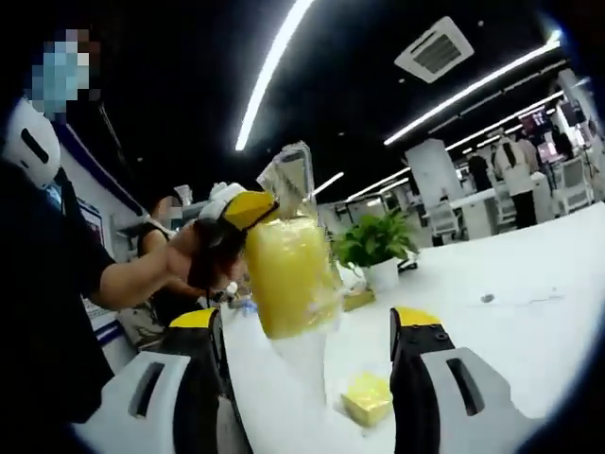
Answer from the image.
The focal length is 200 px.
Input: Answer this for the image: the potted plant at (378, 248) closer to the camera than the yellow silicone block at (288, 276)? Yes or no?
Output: No
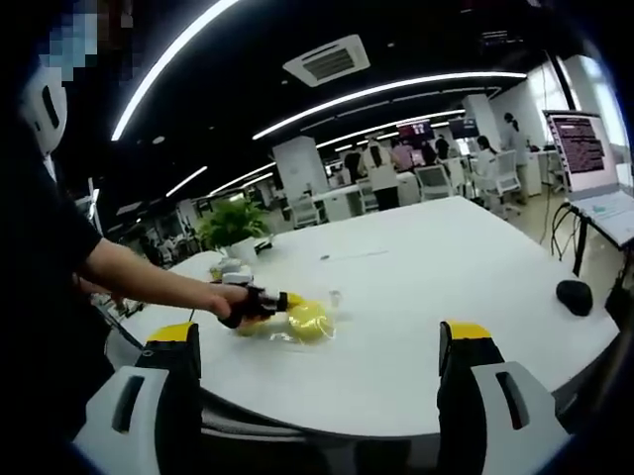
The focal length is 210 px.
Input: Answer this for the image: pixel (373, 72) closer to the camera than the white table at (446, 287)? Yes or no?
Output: No
